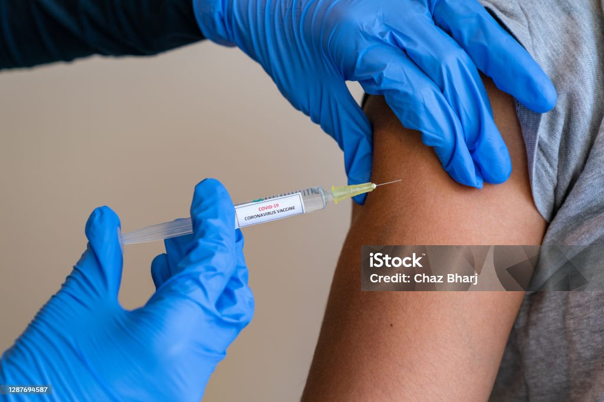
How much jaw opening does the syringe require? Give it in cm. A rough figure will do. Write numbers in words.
One centimetre
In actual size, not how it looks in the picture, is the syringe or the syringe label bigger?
The syringe
